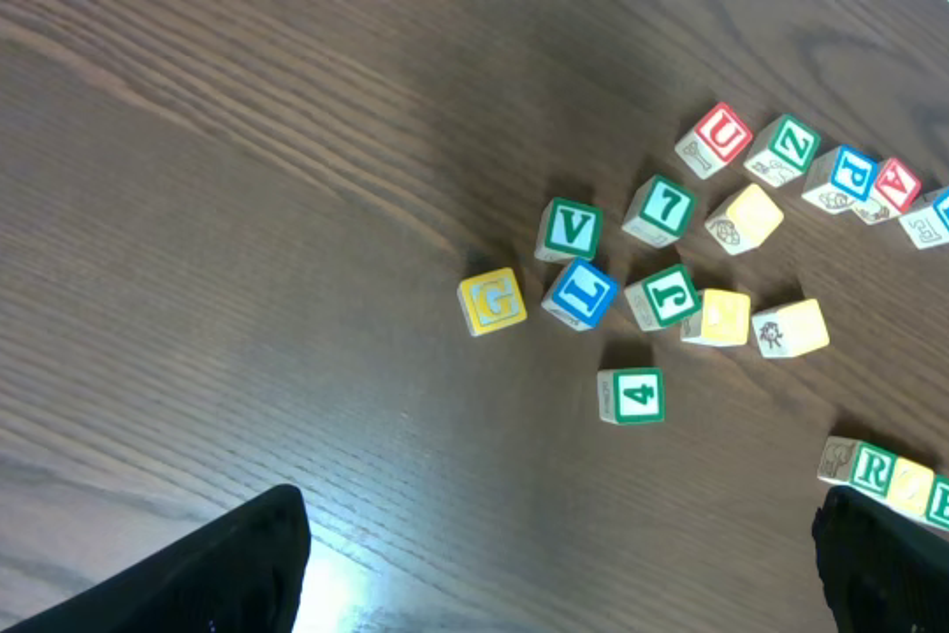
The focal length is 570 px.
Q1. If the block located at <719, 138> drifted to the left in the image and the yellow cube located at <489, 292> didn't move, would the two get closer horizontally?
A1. yes

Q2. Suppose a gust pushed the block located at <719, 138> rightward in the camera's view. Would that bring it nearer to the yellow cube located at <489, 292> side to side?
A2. no

